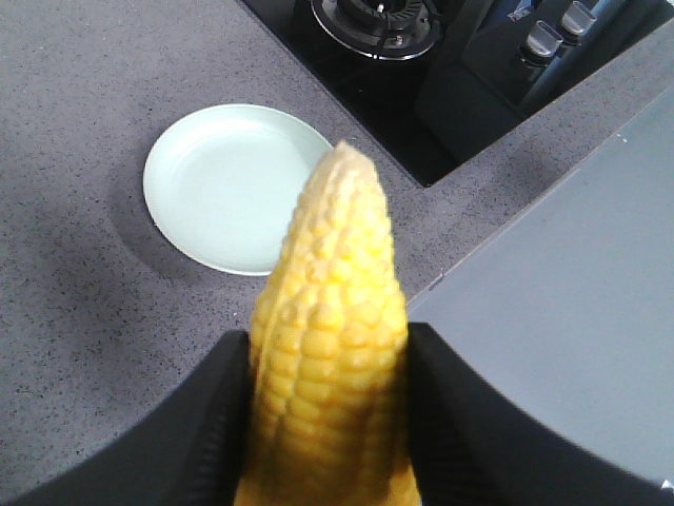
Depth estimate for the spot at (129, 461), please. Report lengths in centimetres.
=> 7.1
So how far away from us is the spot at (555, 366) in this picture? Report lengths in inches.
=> 56.5
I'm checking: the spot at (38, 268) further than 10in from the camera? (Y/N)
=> Y
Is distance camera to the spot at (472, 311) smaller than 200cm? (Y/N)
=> Y
